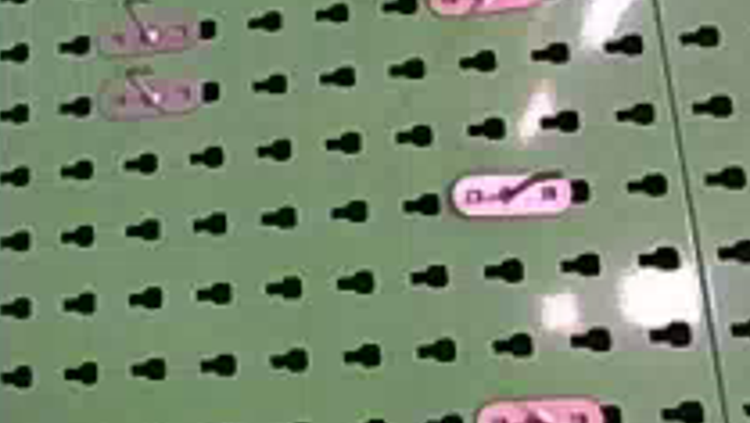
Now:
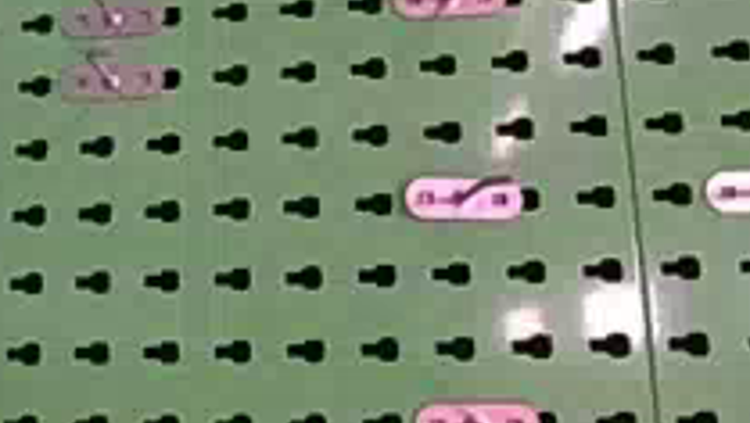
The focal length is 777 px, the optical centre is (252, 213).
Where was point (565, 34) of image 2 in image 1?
[604, 22]
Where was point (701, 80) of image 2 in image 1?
[748, 60]
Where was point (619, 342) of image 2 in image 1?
[679, 331]
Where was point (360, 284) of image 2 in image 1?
[413, 287]
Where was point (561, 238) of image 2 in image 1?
[614, 229]
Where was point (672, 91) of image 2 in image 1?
[719, 73]
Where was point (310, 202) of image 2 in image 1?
[357, 207]
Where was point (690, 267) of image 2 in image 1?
[748, 251]
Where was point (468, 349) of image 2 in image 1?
[526, 346]
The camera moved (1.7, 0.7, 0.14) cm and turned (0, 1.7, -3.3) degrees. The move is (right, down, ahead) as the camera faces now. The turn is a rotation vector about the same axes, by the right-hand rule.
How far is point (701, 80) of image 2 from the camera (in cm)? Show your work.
Match in image 1: (748, 60)
Lens distortion: small
Corrected for the turn = (748, 60) rotated by (0, -1.7, 3.3) degrees = (724, 90)
Parallax in x = 724 − 701 = 23 px
Pixels from centre = 724 − 252 = 472 px
Depth = (focal length × move right − pixels from centre × move ahead) ÷ parallax = (777 × 1.7 − 472 × 0.14) ÷ 23 = (1320.9 − 66.08) ÷ 23 = 1254.82 ÷ 23 = 54.6 cm
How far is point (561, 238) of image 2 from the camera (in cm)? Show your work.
Match in image 1: (614, 229)
Lens distortion: small
Corrected for the turn = (614, 229) rotated by (0, -1.7, 3.3) degrees = (585, 249)
Parallax in x = 585 − 561 = 24 px
Pixels from centre = 585 − 252 = 333 px
Depth = (focal length × move right − pixels from centre × move ahead) ÷ parallax = (777 × 1.7 − 333 × 0.14) ÷ 24 = (1320.9 − 46.62) ÷ 24 = 1274.28 ÷ 24 = 53.1 cm
